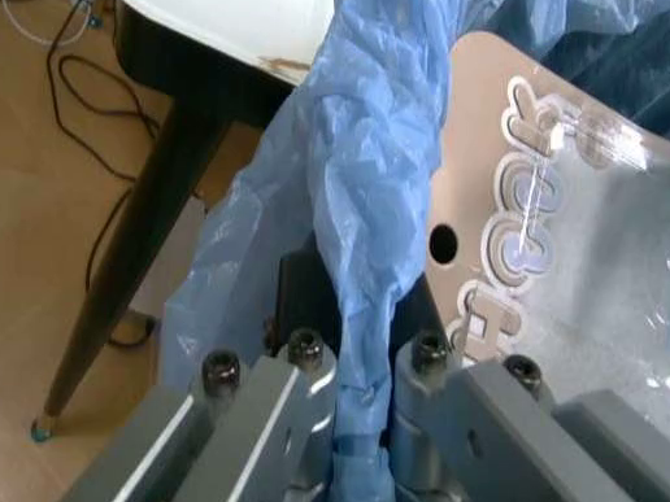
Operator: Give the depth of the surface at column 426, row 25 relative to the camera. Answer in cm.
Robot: 10.0cm
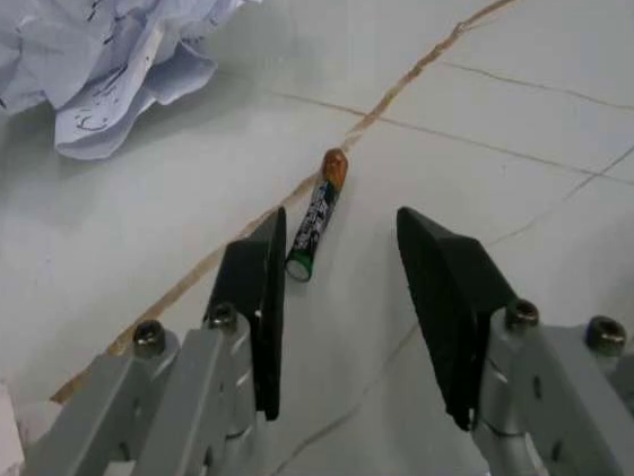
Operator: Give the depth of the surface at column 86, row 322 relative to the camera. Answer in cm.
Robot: 11.6cm
